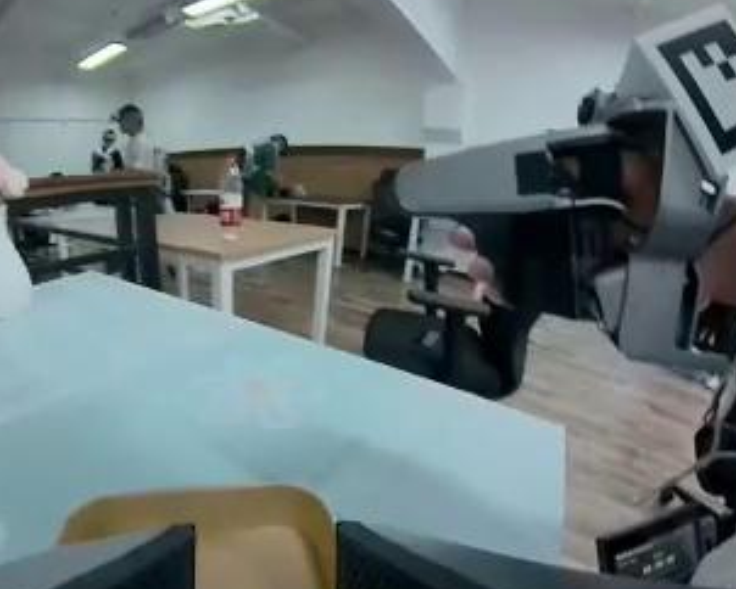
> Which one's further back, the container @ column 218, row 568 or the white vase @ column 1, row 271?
the white vase
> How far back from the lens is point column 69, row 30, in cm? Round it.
roughly 363 cm
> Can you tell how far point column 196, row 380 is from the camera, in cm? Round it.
roughly 39 cm
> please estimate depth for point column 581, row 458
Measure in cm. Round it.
roughly 156 cm
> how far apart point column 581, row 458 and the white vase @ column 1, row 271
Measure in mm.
roughly 2112 mm
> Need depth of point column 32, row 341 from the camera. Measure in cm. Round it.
roughly 39 cm
